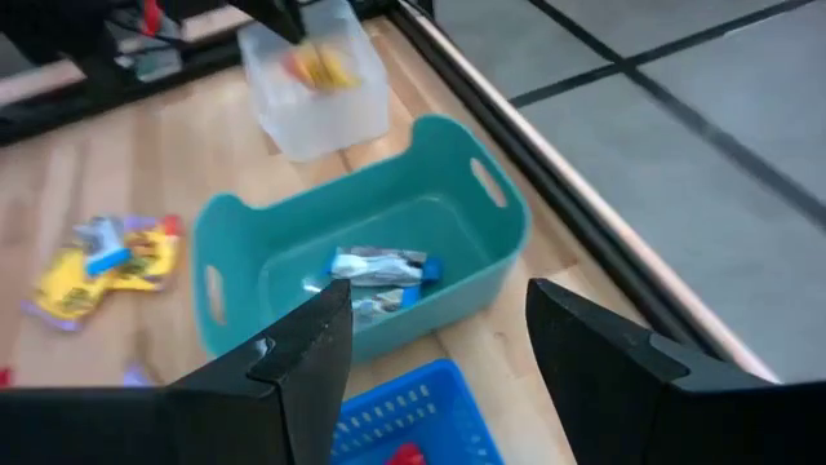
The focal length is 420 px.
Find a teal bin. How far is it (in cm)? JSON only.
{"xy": [414, 204], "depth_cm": 36.2}
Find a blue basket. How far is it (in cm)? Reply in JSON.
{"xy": [417, 411], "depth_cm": 25.0}
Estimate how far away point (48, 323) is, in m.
0.35
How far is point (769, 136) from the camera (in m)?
1.42
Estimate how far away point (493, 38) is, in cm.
199.2
